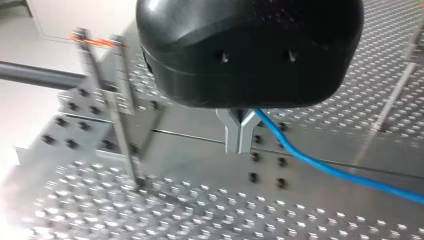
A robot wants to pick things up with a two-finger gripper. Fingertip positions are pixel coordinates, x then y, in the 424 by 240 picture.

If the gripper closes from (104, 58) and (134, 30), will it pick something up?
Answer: No

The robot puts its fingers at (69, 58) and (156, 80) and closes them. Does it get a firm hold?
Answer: Yes

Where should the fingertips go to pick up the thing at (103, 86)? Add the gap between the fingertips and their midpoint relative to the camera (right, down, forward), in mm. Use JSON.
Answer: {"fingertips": [[57, 68], [157, 75]], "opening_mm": 73, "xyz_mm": [-78, -40, 223]}

